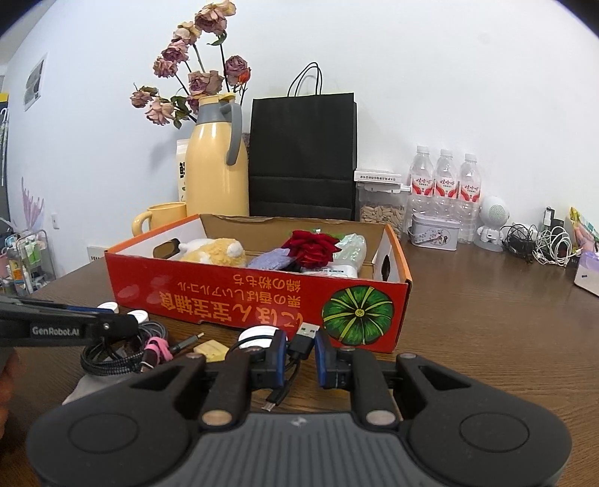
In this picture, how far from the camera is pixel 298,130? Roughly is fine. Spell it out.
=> Five hundred seventy-one millimetres.
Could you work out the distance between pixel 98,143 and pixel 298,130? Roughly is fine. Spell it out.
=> Nine hundred thirty millimetres.
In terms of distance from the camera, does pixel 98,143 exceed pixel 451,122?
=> Yes.
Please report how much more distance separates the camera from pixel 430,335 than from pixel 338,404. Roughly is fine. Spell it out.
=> Seventy-seven millimetres.
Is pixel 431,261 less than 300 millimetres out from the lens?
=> No.
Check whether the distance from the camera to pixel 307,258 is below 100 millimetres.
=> No.
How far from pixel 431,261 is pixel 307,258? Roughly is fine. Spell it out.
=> Three hundred three millimetres.
